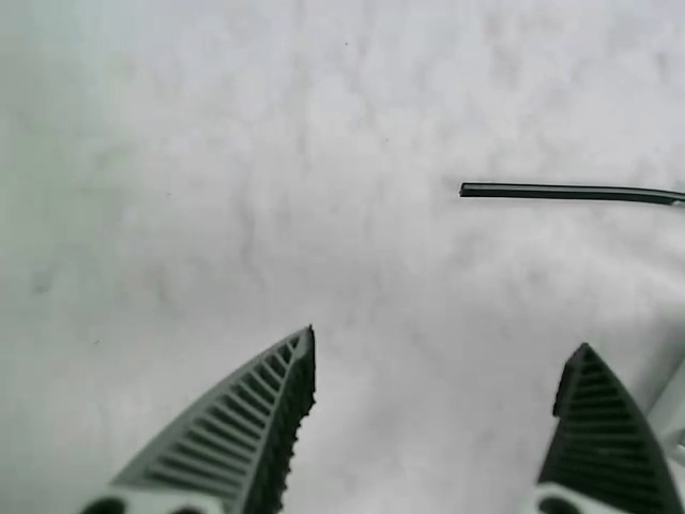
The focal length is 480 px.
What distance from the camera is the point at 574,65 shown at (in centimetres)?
17.3

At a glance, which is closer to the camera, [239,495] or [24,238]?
[239,495]

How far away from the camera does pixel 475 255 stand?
177mm

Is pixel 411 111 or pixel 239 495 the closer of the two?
pixel 239 495

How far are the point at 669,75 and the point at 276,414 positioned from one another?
17.9 cm

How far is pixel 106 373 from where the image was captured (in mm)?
180

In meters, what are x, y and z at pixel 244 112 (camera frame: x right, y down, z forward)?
(-0.036, -0.053, 0.177)

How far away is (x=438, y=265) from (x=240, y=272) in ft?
0.239

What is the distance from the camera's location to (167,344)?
0.589 feet

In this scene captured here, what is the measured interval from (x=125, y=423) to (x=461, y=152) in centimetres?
15.9

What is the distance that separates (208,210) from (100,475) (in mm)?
107

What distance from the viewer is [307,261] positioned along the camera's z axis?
0.584 ft

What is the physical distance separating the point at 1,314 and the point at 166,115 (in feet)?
0.316

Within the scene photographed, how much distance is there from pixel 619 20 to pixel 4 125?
0.227 metres

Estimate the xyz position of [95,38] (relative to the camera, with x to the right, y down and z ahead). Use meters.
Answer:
(-0.090, -0.081, 0.178)

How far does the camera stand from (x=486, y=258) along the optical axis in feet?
0.579

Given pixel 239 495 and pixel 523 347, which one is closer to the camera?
pixel 239 495

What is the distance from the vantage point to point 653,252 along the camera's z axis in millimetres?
176

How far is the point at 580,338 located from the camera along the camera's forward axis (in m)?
0.177

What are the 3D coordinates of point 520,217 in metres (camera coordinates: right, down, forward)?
(0.065, -0.015, 0.176)

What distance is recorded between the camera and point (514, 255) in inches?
6.94
